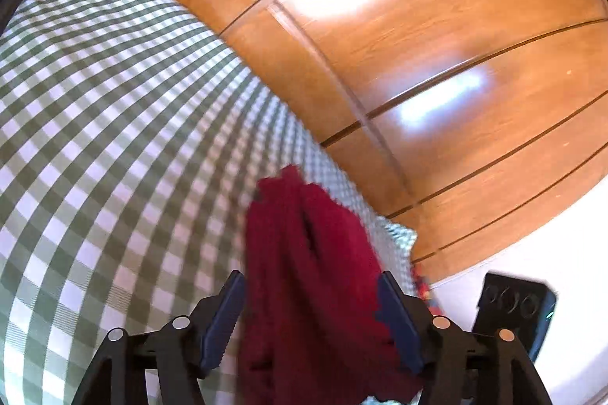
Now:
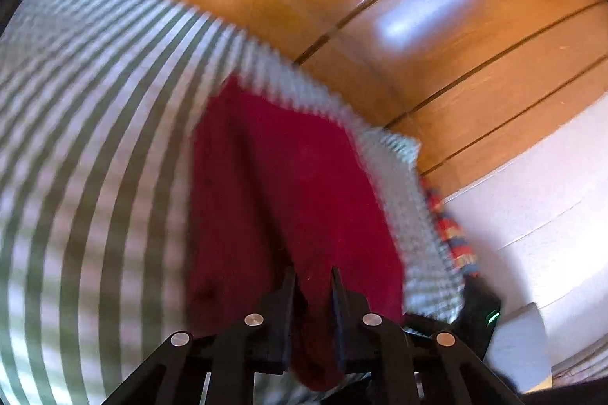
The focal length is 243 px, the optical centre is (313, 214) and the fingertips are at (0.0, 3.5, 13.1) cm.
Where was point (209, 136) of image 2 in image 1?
[269, 221]
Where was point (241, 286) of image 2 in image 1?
[293, 366]
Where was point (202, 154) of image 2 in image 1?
[262, 239]
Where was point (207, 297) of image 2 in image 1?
[263, 369]
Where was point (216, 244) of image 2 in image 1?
[272, 327]
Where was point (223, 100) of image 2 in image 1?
[289, 188]
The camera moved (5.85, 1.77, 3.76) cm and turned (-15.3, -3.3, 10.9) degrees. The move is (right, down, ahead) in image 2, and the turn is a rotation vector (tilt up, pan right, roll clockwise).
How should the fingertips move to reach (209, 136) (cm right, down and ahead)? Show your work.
In image 1: (269, 221)
Lens distortion: too large to triangulate
Depth by eye ≈ 20.6 cm
Right of the camera ≈ -9.9 cm
Down from the camera ≈ -7.3 cm
From the fingertips = (right, down, depth) - fingertips = (-9.9, -7.3, 20.6) - (0.0, 3.5, 13.1) = (-9.9, -10.8, 7.5) cm
Is that point where the fingertips would close? no
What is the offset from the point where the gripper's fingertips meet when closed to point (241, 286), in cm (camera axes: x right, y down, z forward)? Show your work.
In image 1: (293, 366)
Lens distortion: noticeable, but triangulation still works here
Corrected for the turn = (293, 366) rotated by (15.3, 3.3, -10.9) degrees = (329, 287)
Shift in x = 329 - 241 = 88 px
Pixels from centre = 329 - 313 = 16 px
Depth = (focal length × move right - pixels from centre × move ahead) / shift = (243 × 5.85 - 16 × 3.76) / 88 = (1421.55 - 60.16) / 88 = 1361.39 / 88 = 15.5 cm
Right of the camera ≈ -4.9 cm
Down from the camera ≈ 4.9 cm
From the fingertips = (right, down, depth) - fingertips = (-4.9, 4.9, 15.5) - (0.0, 3.5, 13.1) = (-4.9, 1.4, 2.4) cm
Is that point where the fingertips would close? no
